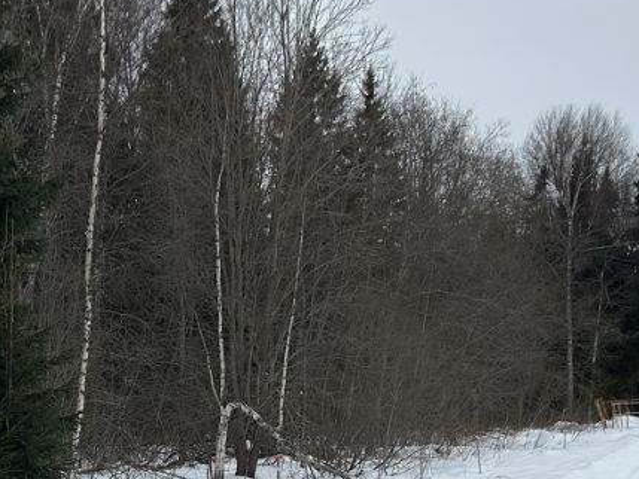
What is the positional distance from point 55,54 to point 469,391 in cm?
1605

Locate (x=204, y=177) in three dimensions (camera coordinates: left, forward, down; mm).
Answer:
(2205, 20019, -1172)

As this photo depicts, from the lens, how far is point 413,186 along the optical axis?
37664 millimetres

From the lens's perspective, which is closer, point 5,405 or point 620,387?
point 5,405

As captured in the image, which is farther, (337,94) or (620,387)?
(620,387)

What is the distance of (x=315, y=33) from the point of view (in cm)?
2105

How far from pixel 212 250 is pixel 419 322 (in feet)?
29.1

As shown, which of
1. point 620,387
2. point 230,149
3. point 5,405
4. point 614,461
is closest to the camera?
point 5,405

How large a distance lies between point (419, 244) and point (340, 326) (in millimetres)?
8868

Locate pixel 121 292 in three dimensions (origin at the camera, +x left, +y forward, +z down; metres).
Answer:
(4.31, 22.53, 1.14)

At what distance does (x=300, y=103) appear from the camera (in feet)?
67.5

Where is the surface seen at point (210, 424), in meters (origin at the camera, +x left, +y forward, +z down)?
(2.13, 20.29, 3.60)

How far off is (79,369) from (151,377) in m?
5.32

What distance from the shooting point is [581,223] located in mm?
58864

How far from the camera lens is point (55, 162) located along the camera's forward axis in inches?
708

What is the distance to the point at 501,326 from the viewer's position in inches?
1427

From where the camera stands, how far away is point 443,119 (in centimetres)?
4722

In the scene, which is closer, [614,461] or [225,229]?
[225,229]

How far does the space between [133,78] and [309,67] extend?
5875mm

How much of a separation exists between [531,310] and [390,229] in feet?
40.9

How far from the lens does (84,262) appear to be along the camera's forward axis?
58.5 feet

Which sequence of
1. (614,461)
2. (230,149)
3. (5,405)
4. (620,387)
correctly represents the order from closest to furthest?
1. (5,405)
2. (230,149)
3. (614,461)
4. (620,387)

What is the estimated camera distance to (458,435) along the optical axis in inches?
1095
